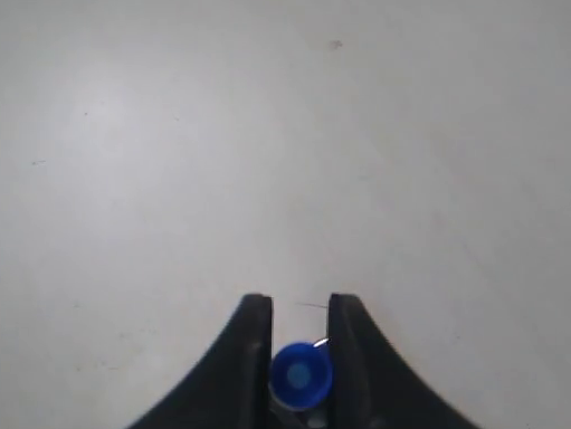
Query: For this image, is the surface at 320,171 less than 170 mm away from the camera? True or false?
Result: false
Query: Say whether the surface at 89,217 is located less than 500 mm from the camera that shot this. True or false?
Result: true
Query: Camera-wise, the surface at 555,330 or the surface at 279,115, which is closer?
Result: the surface at 555,330
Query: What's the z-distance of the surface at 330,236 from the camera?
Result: 312 mm
